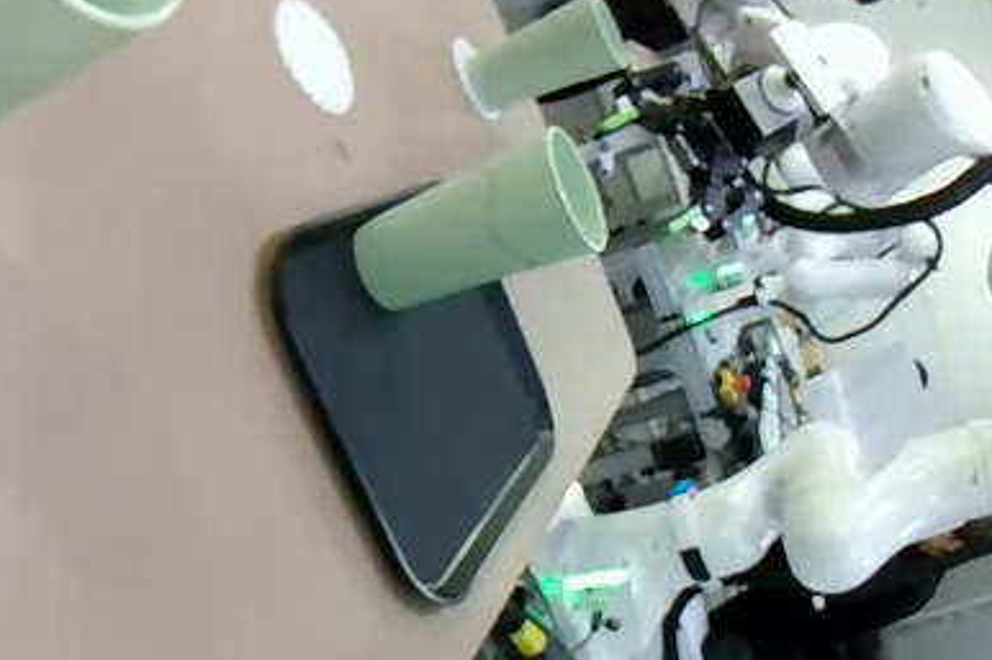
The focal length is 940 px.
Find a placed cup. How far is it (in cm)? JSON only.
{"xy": [522, 211], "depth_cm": 56.8}
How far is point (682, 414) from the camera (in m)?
2.772
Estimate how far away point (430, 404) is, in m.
0.671
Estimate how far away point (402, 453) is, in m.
0.616
